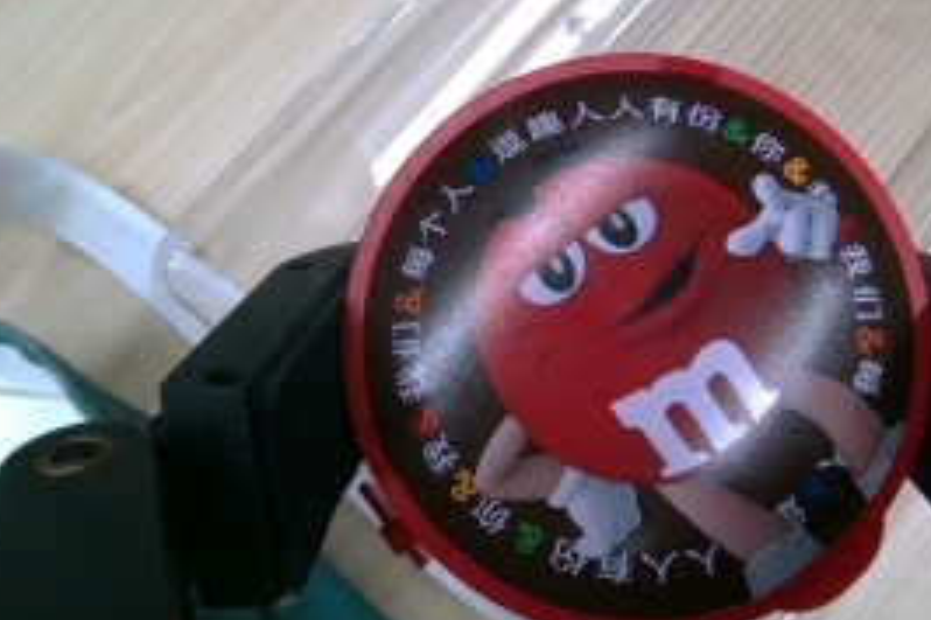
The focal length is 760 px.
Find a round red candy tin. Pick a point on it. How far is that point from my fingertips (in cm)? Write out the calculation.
Where the fingertips would meet: pixel (642, 311), depth ≈ 11.2 cm
Round red candy tin: pixel (638, 352), depth ≈ 8.4 cm
Ahead = object depth - fingertip depth = 8.4 - 11.2 = -2.8 cm
Right of the fingertips ≈ -0.3 cm
Down from the fingertips ≈ 0.4 cm
Straight-line distance = √(ahead² + right² + down²) = √((-2.8)² + (-0.3)² + 0.4²) = 2.8 cm
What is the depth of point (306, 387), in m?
0.079
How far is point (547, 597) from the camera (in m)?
0.083
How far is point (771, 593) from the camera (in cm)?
8.3
